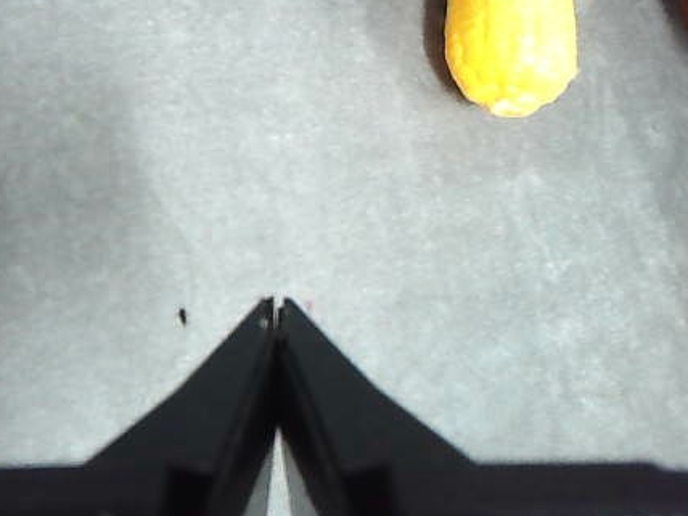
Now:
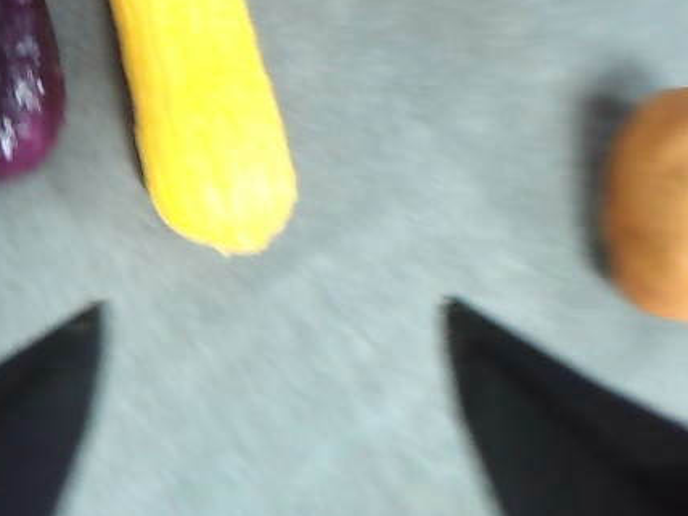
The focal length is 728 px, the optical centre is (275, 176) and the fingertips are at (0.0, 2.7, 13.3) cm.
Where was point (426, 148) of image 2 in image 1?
[621, 137]
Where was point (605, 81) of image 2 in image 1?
out of view
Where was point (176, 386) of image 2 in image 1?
[413, 222]
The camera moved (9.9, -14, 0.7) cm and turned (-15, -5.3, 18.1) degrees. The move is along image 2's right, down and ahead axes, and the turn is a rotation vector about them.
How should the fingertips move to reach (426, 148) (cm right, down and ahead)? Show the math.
Same point in image 1: (621, 137)
Lens distortion: small
With the camera's turn undone = (621, 137) rotated by (15, 5.3, -18.1) degrees = (670, -200)
Parallax in y = -200 - 148 = -348 px
Pixels from centre = -200 - 176 = -376 px
Depth = (focal length * move down - pixels from centre * move ahead) / parallax = (728 * (-14) - (-376) * 0.7) / (-348) = (-10192 - (-263.2)) / (-348) = -9928.8 / (-348) = 28.5 cm
Right of the camera = (x - centre x) * depth / focal length = (426 - 275) * 28.5 / 728 = 5.9 cm
Down from the camera = (y - centre y) * depth / focal length = (148 - 176) * 28.5 / 728 = -1.1 cm
Offset = (right, down, depth) - fingertips = (5.9, -1.1, 28.5) - (0.0, 2.7, 13.3) = (5.9, -3.8, 15.2) cm
Would the fingertips close on that exact spot? no
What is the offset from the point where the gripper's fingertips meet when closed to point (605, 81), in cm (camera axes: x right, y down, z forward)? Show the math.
Same point in image 1: out of view, so can't triangulate
Depth: about 32.4 cm
Right of the camera: about 14.5 cm
Down from the camera: about -4.2 cm
Offset = (right, down, depth) - fingertips = (14.5, -4.2, 32.4) - (0.0, 2.7, 13.3) = (14.5, -6.9, 19.1) cm
Would the fingertips close on that exact spot? no
